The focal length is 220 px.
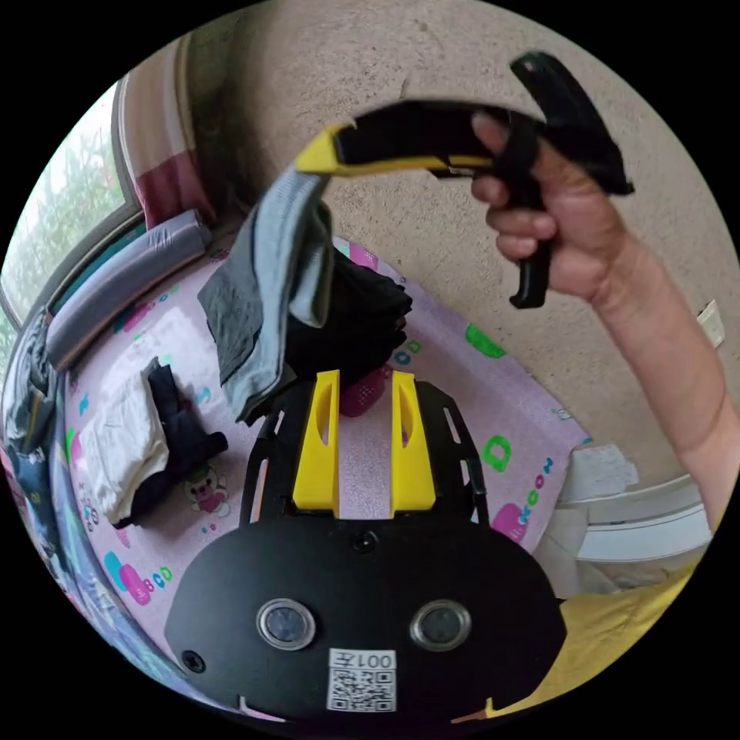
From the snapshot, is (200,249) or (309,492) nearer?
(309,492)

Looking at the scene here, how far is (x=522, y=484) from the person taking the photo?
46.2cm

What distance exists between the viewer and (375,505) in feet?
1.40

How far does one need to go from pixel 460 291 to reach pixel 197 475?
826mm

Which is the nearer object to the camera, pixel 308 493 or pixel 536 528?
pixel 308 493

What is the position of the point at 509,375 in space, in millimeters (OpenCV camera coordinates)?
(418, -1, 587)

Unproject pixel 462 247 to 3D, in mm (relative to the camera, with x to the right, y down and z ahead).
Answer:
(219, -310, 445)

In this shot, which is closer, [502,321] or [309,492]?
[309,492]

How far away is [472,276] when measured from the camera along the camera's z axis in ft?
1.57

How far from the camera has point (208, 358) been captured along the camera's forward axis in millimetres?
524

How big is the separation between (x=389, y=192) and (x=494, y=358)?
1.852 feet

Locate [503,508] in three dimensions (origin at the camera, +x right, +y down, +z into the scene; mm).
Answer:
(335, 337, 432)

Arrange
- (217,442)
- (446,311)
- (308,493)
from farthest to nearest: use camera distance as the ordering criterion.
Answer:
(446,311) > (217,442) > (308,493)

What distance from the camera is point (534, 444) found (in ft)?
1.68

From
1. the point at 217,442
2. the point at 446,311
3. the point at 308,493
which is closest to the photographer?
the point at 308,493

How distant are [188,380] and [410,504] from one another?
68.8 cm

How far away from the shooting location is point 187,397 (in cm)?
46.6

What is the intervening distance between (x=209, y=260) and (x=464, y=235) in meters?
1.02

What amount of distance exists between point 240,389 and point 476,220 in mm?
562

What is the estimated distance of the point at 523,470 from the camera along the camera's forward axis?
1.569 ft

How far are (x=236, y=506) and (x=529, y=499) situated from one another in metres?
0.75

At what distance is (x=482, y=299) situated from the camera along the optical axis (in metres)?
0.50

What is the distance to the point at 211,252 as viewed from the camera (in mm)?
750
